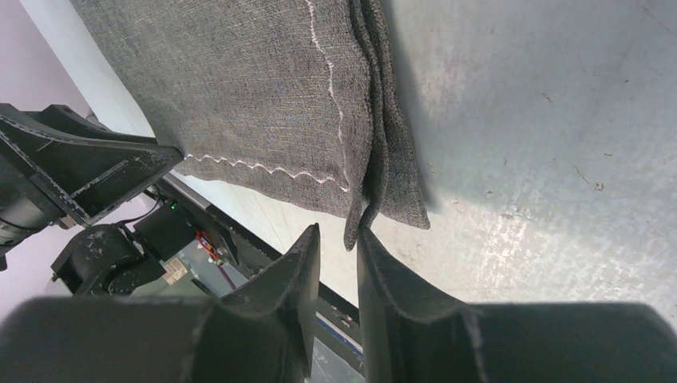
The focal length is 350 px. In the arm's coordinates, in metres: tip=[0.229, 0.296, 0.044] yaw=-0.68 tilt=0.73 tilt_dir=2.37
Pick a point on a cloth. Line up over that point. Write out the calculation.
Cloth: pixel (255, 76)
Going straight down, the gripper lands at: (365, 205)
Offset right in the image ~ -0.077 m
Offset up in the image ~ 0.034 m
Image right, in the arm's axes = (cos(yaw), sin(yaw)) = (cos(-0.68), sin(-0.68)) = (0.778, -0.629)
Image up, in the arm's axes = (-sin(yaw), cos(yaw)) = (0.629, 0.778)
Move = offset right * image right + offset up * image up = -0.077 * (0.778, -0.629) + 0.034 * (0.629, 0.778) = (-0.039, 0.075) m
New position = tip + move = (0.229, 0.296) + (-0.039, 0.075) = (0.190, 0.371) m
Length of the move = sqrt((-0.039)**2 + 0.075**2) = 0.085 m
Lined up already (within 0.02 m)? 0.085 >= 0.02, so no
